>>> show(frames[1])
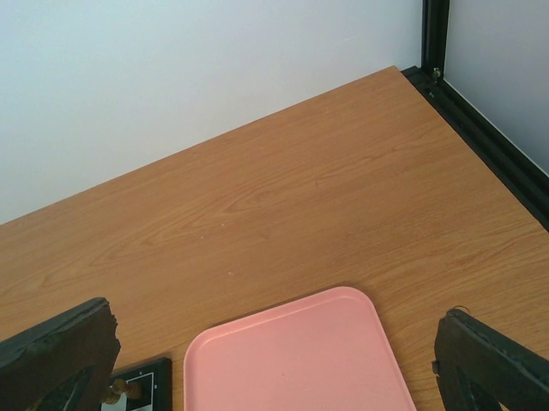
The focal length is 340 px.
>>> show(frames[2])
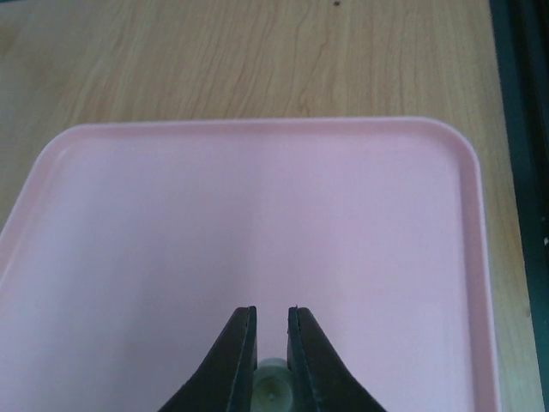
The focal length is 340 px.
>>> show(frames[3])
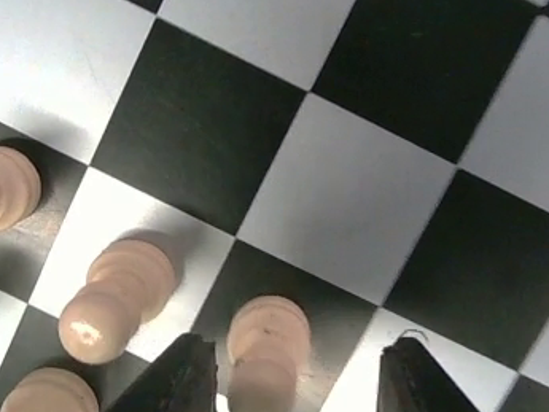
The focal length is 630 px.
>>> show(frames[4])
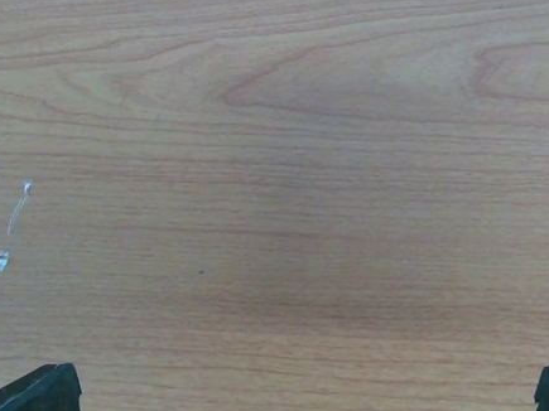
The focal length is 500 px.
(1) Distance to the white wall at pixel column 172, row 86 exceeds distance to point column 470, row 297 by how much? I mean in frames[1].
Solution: ~217 mm.
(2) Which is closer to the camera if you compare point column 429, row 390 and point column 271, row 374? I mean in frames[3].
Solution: Point column 429, row 390.
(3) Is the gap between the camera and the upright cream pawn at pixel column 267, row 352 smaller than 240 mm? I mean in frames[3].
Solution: Yep.
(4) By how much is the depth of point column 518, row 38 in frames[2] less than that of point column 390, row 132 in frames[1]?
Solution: 273 mm.
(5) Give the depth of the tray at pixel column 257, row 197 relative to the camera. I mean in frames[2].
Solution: ~214 mm.
